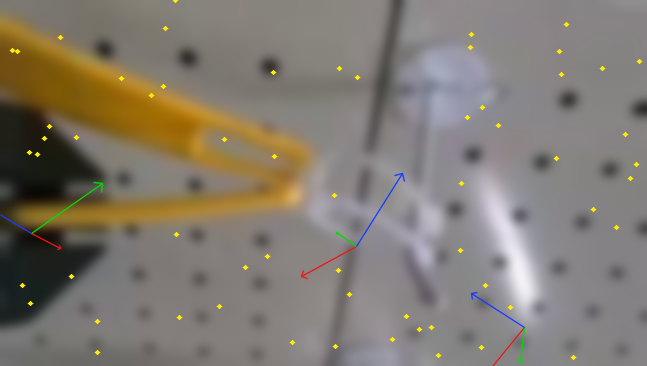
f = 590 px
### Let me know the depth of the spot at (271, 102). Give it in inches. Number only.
8.9

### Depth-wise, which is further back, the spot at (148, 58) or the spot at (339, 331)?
spot at (339, 331)

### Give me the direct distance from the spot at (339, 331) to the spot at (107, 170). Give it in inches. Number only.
5.6

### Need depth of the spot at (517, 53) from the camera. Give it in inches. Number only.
8.3

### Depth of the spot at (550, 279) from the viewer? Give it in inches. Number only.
11.1

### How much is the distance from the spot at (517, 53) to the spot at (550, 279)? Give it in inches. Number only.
4.9

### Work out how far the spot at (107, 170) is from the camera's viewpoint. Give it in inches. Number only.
9.5

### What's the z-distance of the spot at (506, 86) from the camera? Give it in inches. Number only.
8.6

